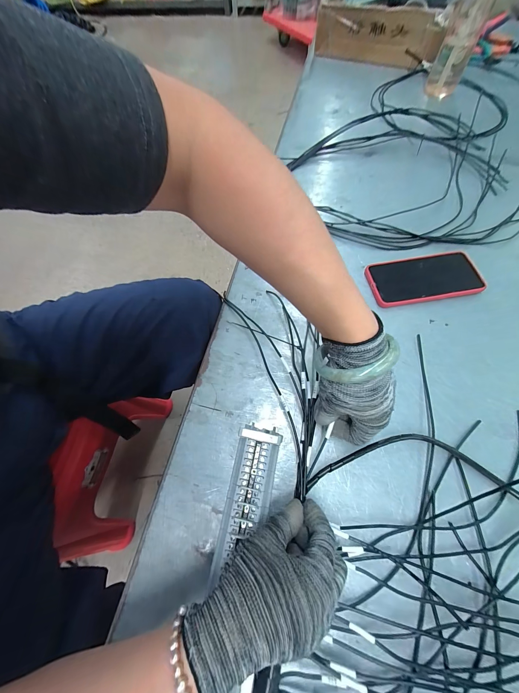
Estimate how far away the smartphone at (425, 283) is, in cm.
39.4
